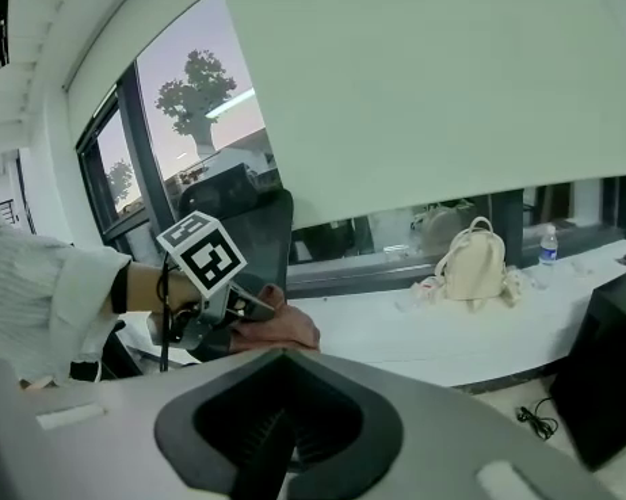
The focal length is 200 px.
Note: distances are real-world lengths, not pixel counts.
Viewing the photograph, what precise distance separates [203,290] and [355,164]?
60.5 centimetres

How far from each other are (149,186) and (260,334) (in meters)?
1.24

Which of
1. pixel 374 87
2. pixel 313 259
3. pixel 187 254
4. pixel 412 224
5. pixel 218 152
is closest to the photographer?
pixel 187 254

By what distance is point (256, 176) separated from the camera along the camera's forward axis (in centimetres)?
65.9

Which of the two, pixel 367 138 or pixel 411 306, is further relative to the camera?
pixel 411 306

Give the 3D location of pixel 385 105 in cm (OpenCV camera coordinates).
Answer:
(23.4, -45.0, 55.1)

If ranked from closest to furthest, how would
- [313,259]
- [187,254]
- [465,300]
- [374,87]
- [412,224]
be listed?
[187,254], [374,87], [465,300], [412,224], [313,259]

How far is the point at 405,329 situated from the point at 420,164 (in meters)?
0.54

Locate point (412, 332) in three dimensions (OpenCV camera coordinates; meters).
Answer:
(0.331, 0.270, 0.623)

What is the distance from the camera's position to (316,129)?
0.63 metres

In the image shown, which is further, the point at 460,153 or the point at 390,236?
the point at 390,236

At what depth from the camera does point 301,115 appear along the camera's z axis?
624mm

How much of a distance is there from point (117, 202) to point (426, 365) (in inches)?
82.84

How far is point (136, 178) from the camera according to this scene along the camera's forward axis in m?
0.96

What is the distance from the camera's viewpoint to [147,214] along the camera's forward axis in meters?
1.02

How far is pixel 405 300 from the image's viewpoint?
751 mm

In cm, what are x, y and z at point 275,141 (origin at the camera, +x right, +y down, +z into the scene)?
(-12.9, -39.2, 67.8)

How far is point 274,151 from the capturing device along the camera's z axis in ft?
2.27

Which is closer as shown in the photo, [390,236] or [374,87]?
[374,87]

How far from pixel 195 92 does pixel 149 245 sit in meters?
1.13

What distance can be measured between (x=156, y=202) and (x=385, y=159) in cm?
123.6

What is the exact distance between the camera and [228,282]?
23.3cm

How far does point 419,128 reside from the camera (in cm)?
55.0
